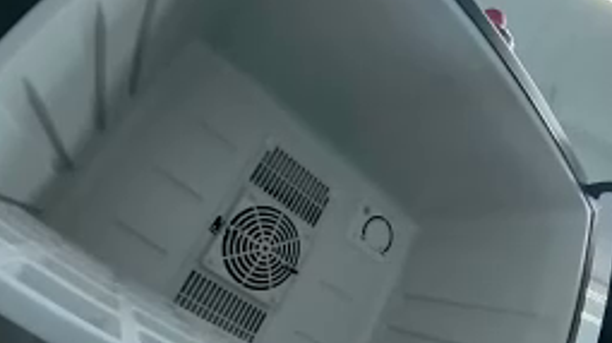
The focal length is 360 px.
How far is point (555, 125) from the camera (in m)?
0.239
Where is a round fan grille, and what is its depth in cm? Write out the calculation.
Location: (258, 248)
Opposite edges: (261, 207), (261, 291)
Span in the image = 291 - 207 = 84 px
True span ≈ 7.9 cm
Distance from the camera = focal length * true span / span in the image = 360 * 7.9 / 84 = 33.9 cm
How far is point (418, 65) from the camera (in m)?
0.242
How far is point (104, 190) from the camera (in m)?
0.278
